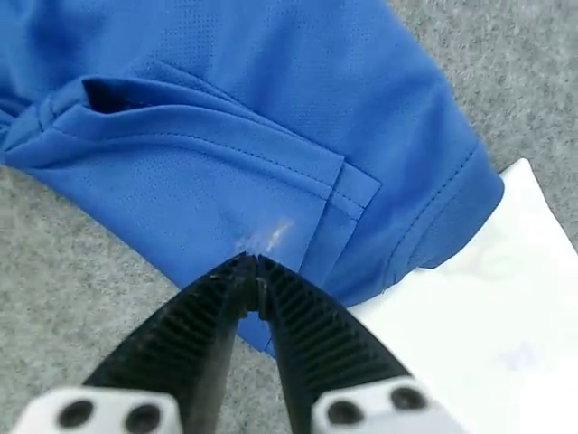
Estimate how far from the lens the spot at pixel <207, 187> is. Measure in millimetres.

159mm

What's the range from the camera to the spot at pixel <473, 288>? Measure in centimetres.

19.3cm

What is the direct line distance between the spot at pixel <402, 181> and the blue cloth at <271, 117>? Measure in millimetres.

55mm

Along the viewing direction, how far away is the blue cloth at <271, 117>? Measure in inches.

6.2in

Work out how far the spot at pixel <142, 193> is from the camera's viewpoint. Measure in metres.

0.157m

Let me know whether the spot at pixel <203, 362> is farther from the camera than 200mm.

No

